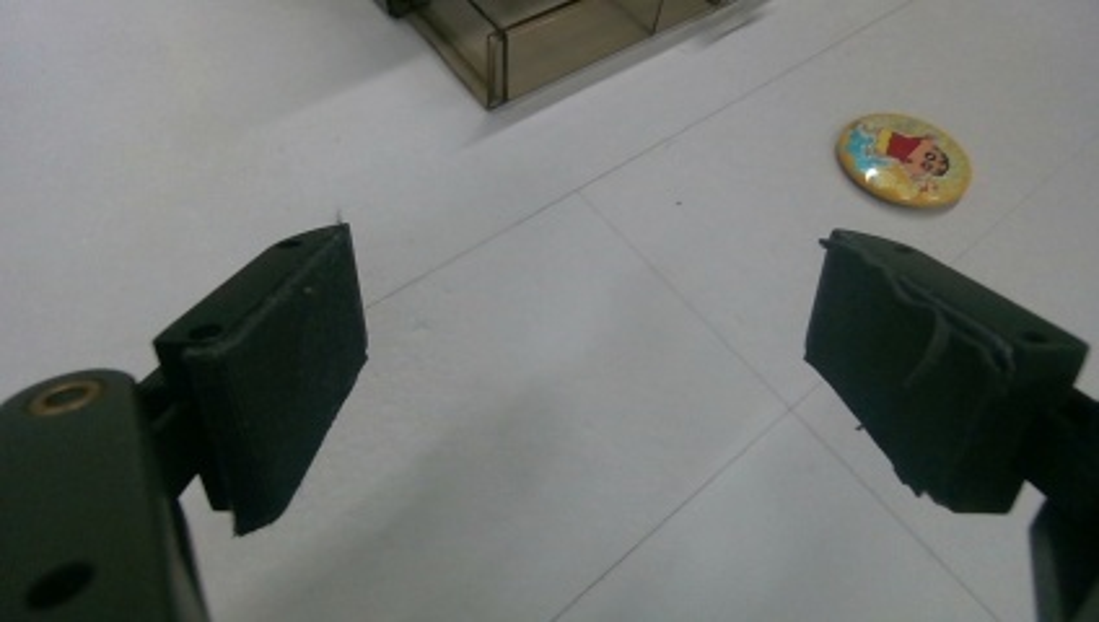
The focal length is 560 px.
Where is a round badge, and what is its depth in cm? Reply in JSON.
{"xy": [903, 159], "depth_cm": 19.0}
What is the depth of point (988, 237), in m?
0.184
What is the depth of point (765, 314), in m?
0.164
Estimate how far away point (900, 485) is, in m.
0.142
